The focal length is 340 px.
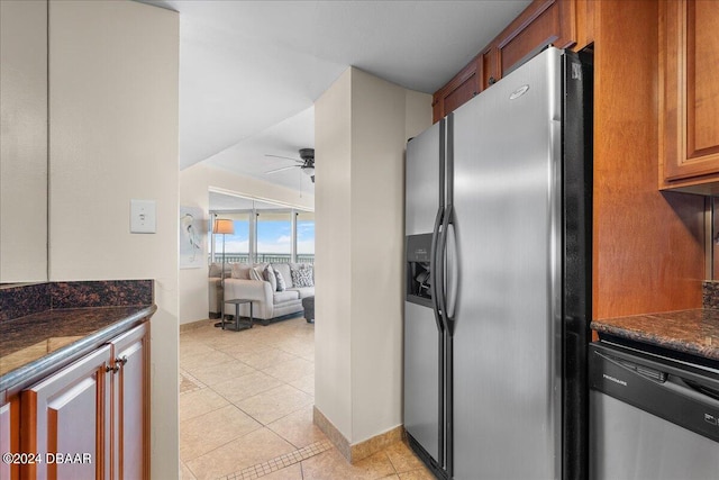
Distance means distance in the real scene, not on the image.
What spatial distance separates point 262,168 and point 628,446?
526cm

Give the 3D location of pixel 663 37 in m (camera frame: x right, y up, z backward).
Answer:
(1.20, 0.80, -1.33)

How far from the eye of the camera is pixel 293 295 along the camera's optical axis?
5.98 meters

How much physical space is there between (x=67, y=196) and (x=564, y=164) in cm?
188

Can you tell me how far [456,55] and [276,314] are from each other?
4.74 meters

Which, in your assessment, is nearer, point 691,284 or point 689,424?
point 689,424

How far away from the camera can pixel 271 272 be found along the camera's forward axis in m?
5.86

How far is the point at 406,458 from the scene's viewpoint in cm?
198

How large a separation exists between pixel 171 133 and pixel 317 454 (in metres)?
1.92

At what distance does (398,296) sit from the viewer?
7.08 feet

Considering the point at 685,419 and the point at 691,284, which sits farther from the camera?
the point at 691,284

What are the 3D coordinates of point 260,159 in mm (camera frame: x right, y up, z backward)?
(-1426, 1160, -4855)

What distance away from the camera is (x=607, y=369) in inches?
43.8

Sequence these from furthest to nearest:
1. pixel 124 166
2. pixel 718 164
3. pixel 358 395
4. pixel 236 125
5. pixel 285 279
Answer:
pixel 285 279 > pixel 236 125 > pixel 358 395 > pixel 124 166 > pixel 718 164

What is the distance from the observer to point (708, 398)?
87 centimetres

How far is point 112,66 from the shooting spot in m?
1.41

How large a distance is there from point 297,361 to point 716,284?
3.37 meters

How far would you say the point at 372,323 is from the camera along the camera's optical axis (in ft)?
6.77

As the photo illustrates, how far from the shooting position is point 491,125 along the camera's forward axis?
1404 millimetres

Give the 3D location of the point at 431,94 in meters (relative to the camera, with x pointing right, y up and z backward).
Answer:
(0.50, 1.01, -2.36)

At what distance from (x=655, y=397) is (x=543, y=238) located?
54cm

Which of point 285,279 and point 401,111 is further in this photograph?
point 285,279

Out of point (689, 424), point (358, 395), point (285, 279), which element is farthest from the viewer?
point (285, 279)
